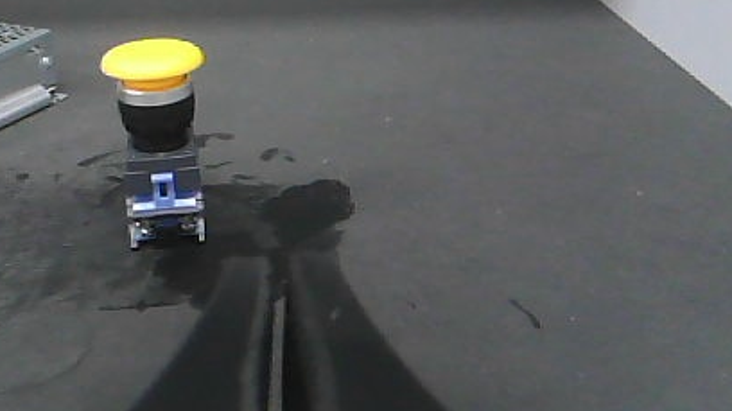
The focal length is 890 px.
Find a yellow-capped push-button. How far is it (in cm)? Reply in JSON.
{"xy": [153, 63], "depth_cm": 33.3}
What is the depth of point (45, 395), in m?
0.276
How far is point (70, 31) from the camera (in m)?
0.650
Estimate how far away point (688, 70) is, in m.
0.512
